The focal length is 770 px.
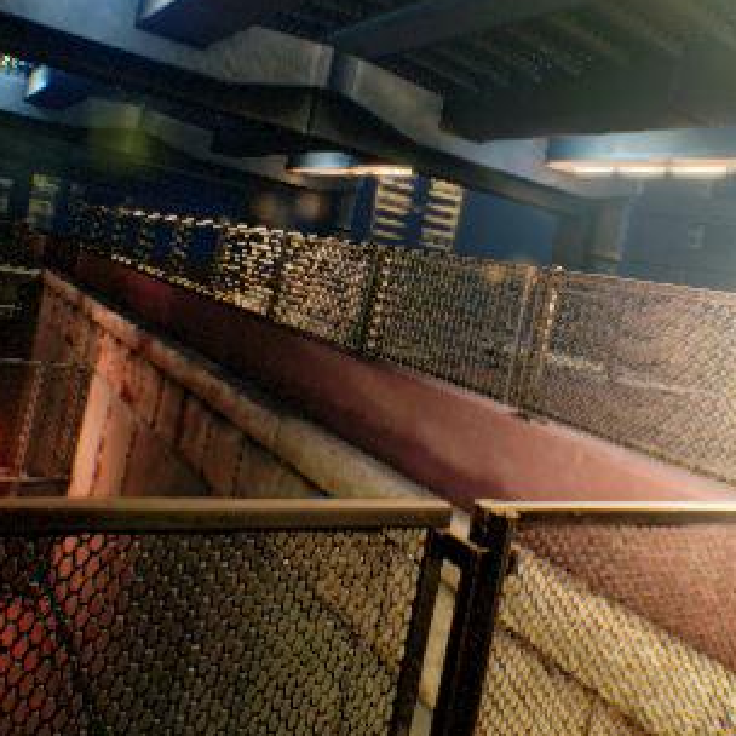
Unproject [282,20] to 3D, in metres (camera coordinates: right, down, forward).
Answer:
(-2.80, -11.39, 23.96)

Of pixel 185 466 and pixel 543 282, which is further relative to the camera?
pixel 185 466

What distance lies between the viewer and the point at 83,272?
21.2 metres

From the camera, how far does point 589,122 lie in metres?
22.3

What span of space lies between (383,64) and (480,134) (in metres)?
4.41

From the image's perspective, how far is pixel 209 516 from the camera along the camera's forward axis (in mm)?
2280

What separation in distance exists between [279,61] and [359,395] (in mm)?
19209

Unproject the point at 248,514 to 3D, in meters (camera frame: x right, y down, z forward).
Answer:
(-0.33, 0.39, 2.34)

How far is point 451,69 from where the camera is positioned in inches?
1002

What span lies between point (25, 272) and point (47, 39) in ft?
23.4

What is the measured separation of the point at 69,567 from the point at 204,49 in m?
15.2

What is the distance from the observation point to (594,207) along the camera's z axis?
34.3 m

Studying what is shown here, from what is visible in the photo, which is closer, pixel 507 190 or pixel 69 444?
pixel 69 444

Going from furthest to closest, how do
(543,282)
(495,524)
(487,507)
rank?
1. (543,282)
2. (487,507)
3. (495,524)

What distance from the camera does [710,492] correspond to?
491 centimetres

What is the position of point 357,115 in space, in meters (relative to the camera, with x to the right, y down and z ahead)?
(-0.37, -9.26, 27.02)

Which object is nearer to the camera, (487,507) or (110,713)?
(487,507)

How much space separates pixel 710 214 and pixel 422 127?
22.1 metres

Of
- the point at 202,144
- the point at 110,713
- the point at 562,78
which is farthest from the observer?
the point at 202,144

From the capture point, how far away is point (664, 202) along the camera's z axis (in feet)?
145

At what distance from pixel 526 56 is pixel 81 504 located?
23065mm

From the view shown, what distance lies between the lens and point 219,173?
51.9m

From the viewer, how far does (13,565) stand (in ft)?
58.3
